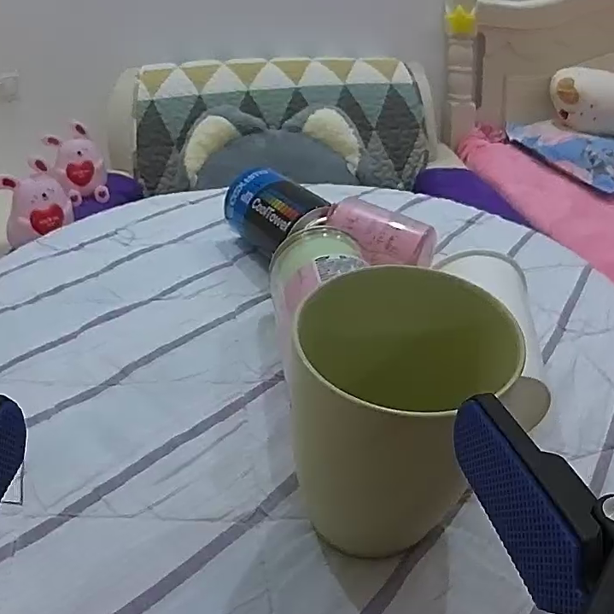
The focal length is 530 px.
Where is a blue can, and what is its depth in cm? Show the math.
Location: (267, 207)
Edge pixels: (237, 232), (293, 182)
Apparent span = sqrt((293 - 237)^2 + (232 - 182)^2) = 75 px
Real span: about 6.1 cm
Depth = focal length * real span / apparent span = 530 * 6.1 / 75 = 43.1 cm
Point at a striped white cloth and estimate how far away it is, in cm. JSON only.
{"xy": [113, 370], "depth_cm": 30.4}
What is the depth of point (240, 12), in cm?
120.4
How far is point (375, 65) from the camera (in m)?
1.169
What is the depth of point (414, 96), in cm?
112.0
